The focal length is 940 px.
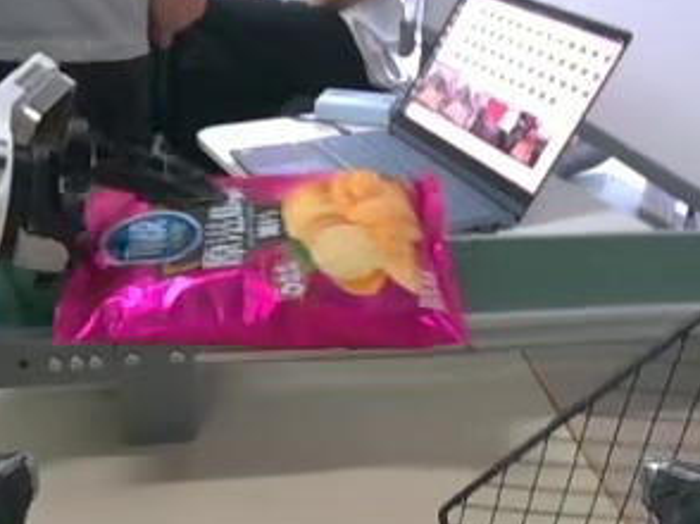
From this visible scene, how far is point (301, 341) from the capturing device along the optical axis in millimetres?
489

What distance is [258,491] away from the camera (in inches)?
19.36

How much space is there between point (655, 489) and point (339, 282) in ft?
1.276

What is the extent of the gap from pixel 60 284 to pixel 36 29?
0.598m

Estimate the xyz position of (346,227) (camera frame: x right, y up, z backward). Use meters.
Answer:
(-0.002, 0.018, -0.515)

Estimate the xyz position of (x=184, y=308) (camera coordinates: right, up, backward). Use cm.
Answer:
(-8.5, -2.4, -48.1)

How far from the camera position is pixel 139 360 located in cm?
48.9

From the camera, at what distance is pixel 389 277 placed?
0.493 metres

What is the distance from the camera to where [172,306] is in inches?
18.88

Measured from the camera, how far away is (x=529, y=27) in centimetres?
114.6

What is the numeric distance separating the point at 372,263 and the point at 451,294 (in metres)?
0.046

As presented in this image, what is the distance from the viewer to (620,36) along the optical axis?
102.3 centimetres

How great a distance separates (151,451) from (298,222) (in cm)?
15.2

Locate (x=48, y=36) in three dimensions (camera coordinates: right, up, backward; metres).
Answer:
(-0.324, 0.241, -1.017)

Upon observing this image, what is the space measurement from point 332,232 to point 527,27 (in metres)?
0.715

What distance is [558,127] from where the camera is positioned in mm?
1062

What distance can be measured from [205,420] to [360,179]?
0.166 m

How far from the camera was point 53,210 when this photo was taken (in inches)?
18.77
